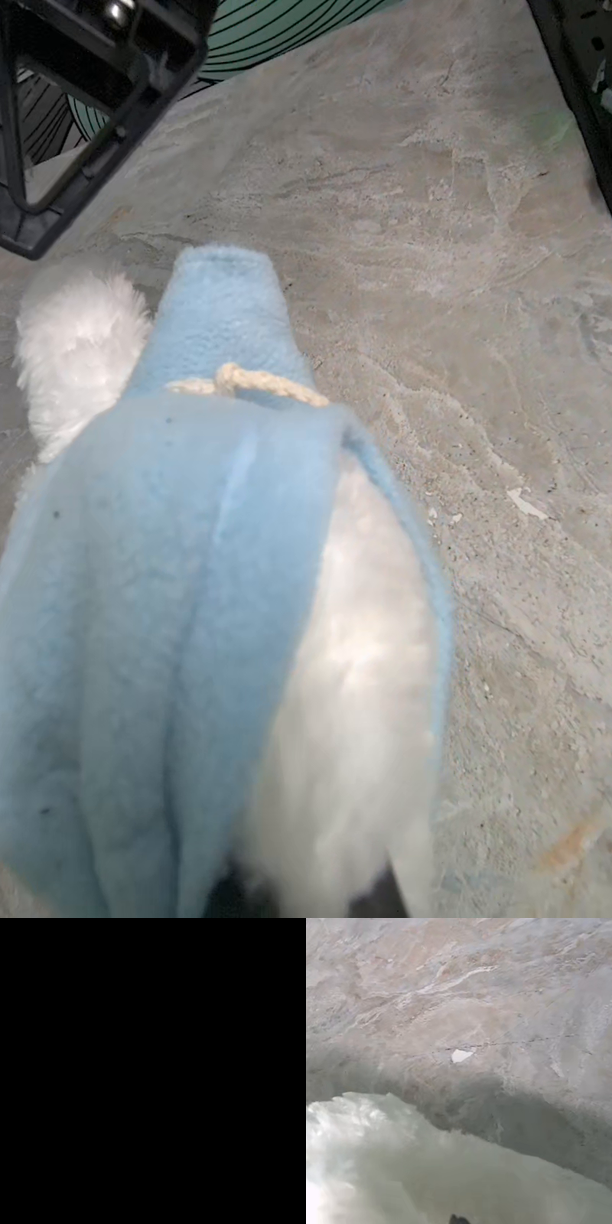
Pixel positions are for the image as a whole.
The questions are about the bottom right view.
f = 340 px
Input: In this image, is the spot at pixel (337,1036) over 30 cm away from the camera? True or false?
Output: true
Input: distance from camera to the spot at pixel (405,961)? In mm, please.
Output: 445 mm
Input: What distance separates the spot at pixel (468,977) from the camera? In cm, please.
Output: 39.9 cm
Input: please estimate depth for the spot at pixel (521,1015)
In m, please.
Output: 0.355 m
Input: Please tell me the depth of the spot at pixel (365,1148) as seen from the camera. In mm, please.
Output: 158 mm
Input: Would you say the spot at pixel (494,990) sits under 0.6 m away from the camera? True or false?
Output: true
